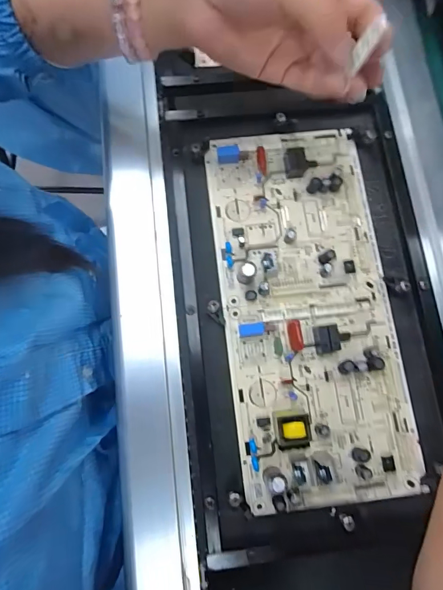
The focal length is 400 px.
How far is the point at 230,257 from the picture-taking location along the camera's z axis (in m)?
0.32

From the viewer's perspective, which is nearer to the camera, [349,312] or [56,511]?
[56,511]

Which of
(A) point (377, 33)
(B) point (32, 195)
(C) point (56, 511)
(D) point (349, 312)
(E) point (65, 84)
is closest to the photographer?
(A) point (377, 33)

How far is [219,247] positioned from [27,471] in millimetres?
196

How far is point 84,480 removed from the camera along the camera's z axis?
0.882 ft

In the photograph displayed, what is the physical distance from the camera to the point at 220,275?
313mm

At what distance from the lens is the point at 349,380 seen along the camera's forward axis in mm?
301

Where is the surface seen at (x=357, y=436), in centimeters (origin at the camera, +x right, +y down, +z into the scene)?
(9.9, 10.2, 29.4)

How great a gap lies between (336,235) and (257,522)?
0.22m

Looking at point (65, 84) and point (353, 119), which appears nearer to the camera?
point (353, 119)

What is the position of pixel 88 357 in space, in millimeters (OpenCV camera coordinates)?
(-97, 45, 289)

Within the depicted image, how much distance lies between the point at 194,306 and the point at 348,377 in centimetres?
12.7

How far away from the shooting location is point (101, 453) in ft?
0.96

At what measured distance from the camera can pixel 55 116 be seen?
61.1cm

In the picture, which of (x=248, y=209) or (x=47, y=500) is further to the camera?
(x=248, y=209)

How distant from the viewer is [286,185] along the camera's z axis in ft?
1.08

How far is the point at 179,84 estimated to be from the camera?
0.33m

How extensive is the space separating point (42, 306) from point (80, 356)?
4.8 centimetres

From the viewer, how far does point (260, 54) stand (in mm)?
236

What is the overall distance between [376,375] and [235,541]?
15.2cm

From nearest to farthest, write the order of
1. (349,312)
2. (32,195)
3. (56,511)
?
(56,511) → (32,195) → (349,312)

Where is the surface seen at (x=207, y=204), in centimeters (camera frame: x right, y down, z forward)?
(-1.2, -7.6, 32.5)

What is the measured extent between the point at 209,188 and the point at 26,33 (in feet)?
0.53
